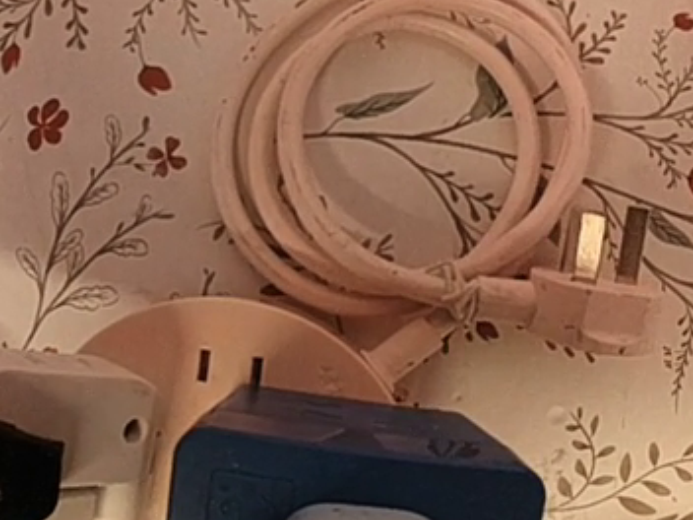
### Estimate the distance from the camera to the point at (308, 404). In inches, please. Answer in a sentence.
The camera is 5.5 in from the point at (308, 404).

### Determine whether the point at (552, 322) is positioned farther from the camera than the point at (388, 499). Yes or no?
Yes.

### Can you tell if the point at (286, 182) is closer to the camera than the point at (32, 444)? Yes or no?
No.

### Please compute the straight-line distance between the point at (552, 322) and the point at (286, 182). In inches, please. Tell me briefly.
About 3.4 in apart.

